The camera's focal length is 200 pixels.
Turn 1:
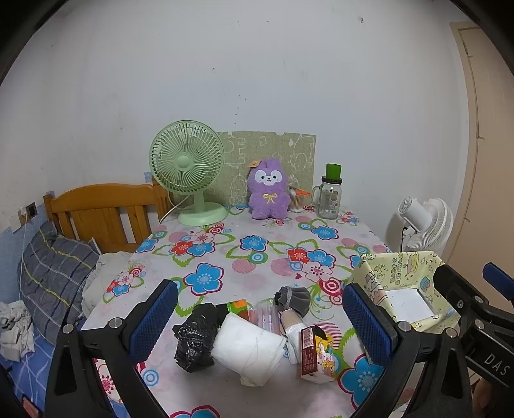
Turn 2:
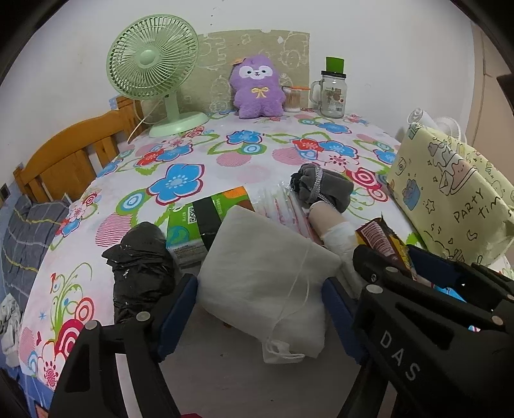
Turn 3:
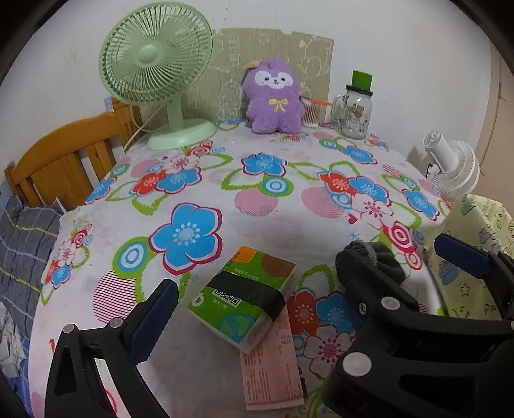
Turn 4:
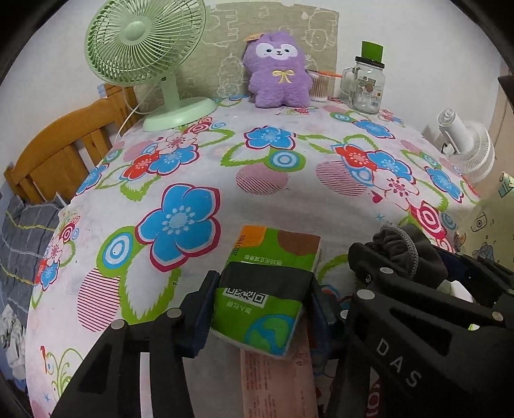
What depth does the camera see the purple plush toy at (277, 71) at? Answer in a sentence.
The depth is 12.0 inches.
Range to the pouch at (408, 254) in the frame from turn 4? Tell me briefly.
Maybe 3.6 inches.
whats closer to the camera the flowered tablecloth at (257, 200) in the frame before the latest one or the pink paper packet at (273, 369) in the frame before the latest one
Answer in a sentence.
Pretty sure it's the pink paper packet.
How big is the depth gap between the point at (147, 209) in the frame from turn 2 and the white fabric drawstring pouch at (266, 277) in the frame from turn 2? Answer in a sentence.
That's about 3.9 inches.
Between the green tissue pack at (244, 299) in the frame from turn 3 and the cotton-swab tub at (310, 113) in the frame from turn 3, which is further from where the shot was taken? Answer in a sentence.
The farther one is the cotton-swab tub.
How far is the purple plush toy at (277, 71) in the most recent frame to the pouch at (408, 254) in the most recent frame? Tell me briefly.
Looks like 15.4 inches.
